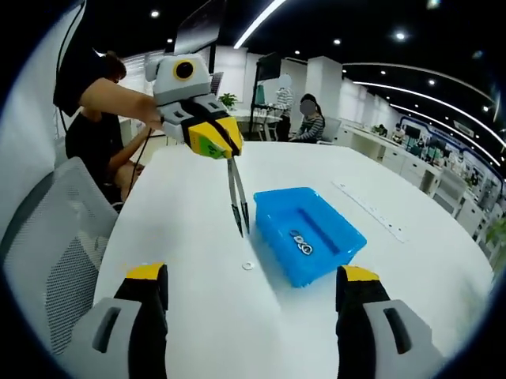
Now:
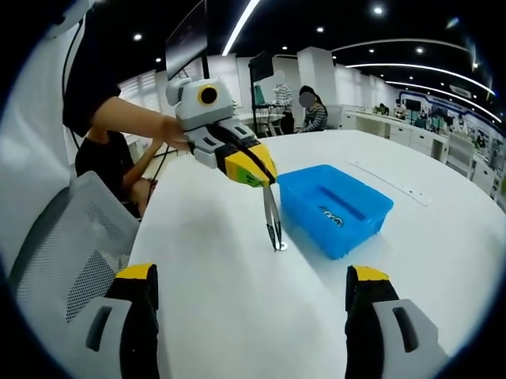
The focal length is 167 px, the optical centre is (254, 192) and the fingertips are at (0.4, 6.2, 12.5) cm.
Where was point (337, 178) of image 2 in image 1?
[317, 204]
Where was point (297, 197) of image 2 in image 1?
[271, 219]
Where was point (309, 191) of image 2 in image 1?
[286, 212]
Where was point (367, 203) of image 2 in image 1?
[340, 235]
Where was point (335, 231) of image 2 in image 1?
[302, 259]
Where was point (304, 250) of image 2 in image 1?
[269, 273]
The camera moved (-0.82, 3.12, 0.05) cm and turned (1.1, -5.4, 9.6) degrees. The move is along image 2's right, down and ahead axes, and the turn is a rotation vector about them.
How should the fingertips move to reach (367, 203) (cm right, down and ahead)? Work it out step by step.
In image 1: (340, 235)
Lens distortion: too large to triangulate
Estimated depth ≈ 22.5 cm
Right of the camera ≈ 18.1 cm
Down from the camera ≈ 1.8 cm
Offset = (right, down, depth) - fingertips = (18.1, 1.8, 22.5) - (0.4, 6.2, 12.5) = (17.7, -4.4, 10.0) cm
Between the fingers? no
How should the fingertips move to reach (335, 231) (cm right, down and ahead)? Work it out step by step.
In image 1: (302, 259)
Lens distortion: too large to triangulate
Estimated depth ≈ 16.4 cm
Right of the camera ≈ 8.8 cm
Down from the camera ≈ 4.3 cm
Offset = (right, down, depth) - fingertips = (8.8, 4.3, 16.4) - (0.4, 6.2, 12.5) = (8.4, -1.9, 3.9) cm
Between the fingers? no
